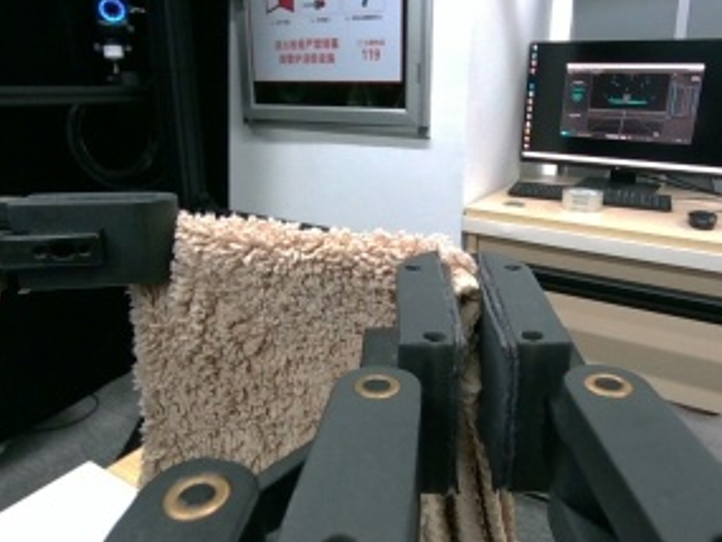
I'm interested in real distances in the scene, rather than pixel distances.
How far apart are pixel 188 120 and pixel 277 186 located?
13.86 inches

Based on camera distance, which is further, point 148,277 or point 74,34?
point 74,34

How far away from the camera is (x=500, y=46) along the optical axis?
141.7 cm

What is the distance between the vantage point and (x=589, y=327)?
1.346m

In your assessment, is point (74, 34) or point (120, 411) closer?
point (74, 34)

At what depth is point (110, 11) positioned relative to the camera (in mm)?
1367

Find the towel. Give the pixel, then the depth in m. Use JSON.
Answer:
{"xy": [267, 327], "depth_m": 0.156}

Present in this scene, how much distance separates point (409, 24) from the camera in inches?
52.26

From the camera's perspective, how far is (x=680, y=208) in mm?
1375

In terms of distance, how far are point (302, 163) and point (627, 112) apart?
943 millimetres

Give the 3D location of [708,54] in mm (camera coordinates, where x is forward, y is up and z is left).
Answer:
(1337, 563, -900)

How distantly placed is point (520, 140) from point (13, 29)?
1331mm

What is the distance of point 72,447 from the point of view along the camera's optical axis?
5.501ft

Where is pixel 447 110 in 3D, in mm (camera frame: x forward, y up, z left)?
(1344, 399, -215)

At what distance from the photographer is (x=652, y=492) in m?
0.050

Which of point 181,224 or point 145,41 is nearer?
point 181,224

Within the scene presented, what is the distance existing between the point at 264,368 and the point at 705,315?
0.933 m

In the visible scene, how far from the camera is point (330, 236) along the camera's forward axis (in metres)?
0.145
